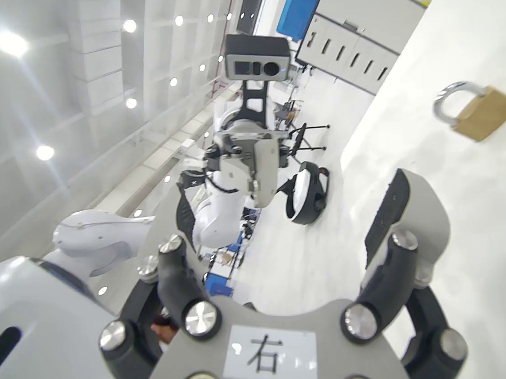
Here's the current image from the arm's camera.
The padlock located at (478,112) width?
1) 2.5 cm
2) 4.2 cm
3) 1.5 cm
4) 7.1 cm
2) 4.2 cm
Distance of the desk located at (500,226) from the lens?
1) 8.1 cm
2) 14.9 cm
2) 14.9 cm
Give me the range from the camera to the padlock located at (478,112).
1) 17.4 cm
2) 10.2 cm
1) 17.4 cm
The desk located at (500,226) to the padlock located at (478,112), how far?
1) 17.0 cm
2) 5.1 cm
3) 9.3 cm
3) 9.3 cm
